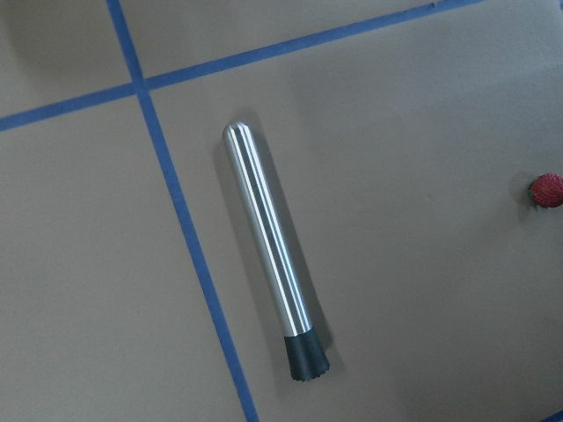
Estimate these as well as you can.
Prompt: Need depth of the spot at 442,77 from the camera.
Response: roughly 36.7 cm

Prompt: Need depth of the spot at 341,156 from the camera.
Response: roughly 35.0 cm

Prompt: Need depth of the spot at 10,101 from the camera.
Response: roughly 30.7 cm

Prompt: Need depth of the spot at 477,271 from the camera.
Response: roughly 37.0 cm

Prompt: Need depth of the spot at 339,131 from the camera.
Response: roughly 35.0 cm

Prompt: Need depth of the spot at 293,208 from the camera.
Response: roughly 34.3 cm

